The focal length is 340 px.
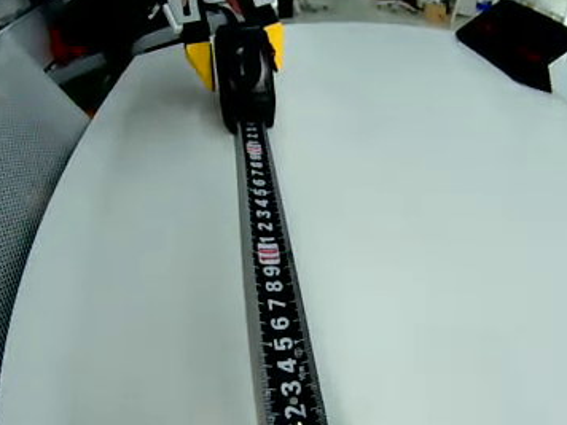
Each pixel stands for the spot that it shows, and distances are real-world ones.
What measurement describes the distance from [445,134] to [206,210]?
20.0cm

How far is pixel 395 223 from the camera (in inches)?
7.52

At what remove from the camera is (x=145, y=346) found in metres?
0.15

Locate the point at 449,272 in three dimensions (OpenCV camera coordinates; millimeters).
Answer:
(90, 31, 165)

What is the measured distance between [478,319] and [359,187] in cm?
11.0

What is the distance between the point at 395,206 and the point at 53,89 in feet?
1.29

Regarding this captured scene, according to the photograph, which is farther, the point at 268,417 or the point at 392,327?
the point at 392,327

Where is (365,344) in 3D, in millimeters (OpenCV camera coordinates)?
(37, 60, 142)

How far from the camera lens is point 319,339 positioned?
0.14 meters

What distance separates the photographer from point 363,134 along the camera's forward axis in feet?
0.84

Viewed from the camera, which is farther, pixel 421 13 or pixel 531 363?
pixel 421 13

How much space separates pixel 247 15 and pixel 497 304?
1.035 ft

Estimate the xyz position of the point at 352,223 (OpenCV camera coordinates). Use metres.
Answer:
(0.040, 0.006, 0.192)

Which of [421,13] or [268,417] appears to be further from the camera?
[421,13]

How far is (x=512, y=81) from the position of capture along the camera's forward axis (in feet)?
1.18

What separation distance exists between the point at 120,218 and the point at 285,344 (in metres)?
0.15

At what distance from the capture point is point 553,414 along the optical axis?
102 millimetres

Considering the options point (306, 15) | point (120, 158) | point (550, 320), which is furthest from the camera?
point (306, 15)

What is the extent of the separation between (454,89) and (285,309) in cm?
31.2

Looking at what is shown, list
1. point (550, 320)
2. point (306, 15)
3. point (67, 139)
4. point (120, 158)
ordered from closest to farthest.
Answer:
point (550, 320)
point (120, 158)
point (67, 139)
point (306, 15)

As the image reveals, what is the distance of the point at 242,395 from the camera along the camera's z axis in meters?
0.13

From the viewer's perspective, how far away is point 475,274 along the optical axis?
0.534 ft

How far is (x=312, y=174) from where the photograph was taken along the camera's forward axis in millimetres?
225
